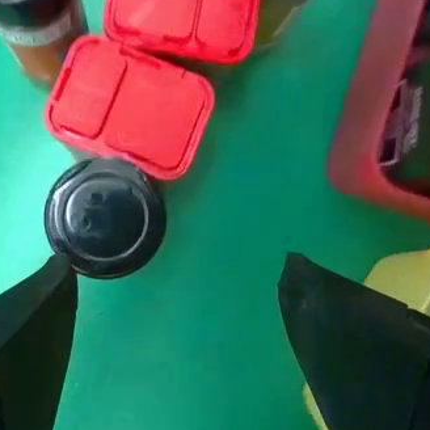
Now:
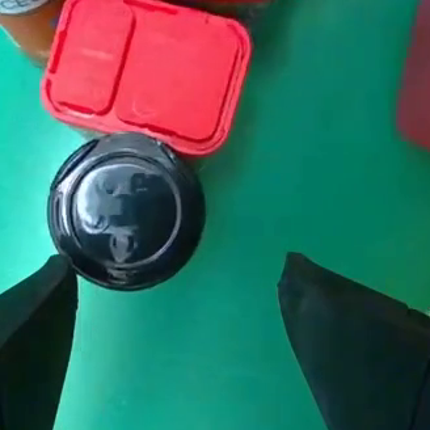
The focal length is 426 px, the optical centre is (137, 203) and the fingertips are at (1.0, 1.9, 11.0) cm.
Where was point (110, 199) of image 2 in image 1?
[95, 208]
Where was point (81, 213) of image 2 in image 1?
[71, 217]
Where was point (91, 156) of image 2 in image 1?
[82, 173]
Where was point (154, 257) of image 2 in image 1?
[123, 255]
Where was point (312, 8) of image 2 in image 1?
[270, 68]
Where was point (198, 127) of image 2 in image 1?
[167, 158]
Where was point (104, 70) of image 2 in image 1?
[98, 104]
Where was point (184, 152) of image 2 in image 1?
[154, 176]
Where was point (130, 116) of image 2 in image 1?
[115, 142]
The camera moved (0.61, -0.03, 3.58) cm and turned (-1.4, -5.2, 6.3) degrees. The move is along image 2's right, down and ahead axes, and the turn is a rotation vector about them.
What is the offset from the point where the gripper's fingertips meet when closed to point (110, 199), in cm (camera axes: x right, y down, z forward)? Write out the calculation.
In image 1: (95, 208)
Lens distortion: small
Corrected for the turn = (95, 208) rotated by (1.4, 5.2, -6.3) degrees = (134, 200)
Shift in x = 134 - 110 = 24 px
Pixels from centre = 134 - 137 = -3 px
Depth = (focal length · move right - pixels from centre · move ahead) / shift = (426 · 0.61 - (-3) · 3.58) / 24 = (259.86 - (-10.74)) / 24 = 270.6 / 24 = 11.3 cm
Right of the camera = (x - centre x) · depth / focal length = (110 - 137) · 11.3 / 426 = -0.7 cm
Down from the camera = (y - centre y) · depth / focal length = (199 - 203) · 11.3 / 426 = -0.1 cm
From the fingertips = (right, down, depth) - fingertips = (-0.7, -0.1, 11.3) - (1.0, 1.9, 11.0) = (-1.7, -2.0, 0.3) cm
Would the fingertips close on that exact spot? maybe
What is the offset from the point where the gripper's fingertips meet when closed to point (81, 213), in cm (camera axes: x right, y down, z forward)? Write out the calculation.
In image 1: (71, 217)
Lens distortion: small
Corrected for the turn = (71, 217) rotated by (1.4, 5.2, -6.3) degrees = (111, 211)
Shift in x = 111 - 81 = 30 px
Pixels from centre = 111 - 137 = -26 px
Depth = (focal length · move right - pixels from centre · move ahead) / shift = (426 · 0.61 - (-26) · 3.58) / 30 = (259.86 - (-93.08)) / 30 = 352.94 / 30 = 11.8 cm
Right of the camera = (x - centre x) · depth / focal length = (81 - 137) · 11.8 / 426 = -1.6 cm
Down from the camera = (y - centre y) · depth / focal length = (213 - 203) · 11.8 / 426 = 0.3 cm
From the fingertips = (right, down, depth) - fingertips = (-1.6, 0.3, 11.8) - (1.0, 1.9, 11.0) = (-2.6, -1.6, 0.8) cm
Would the fingertips close on that exact spot? maybe
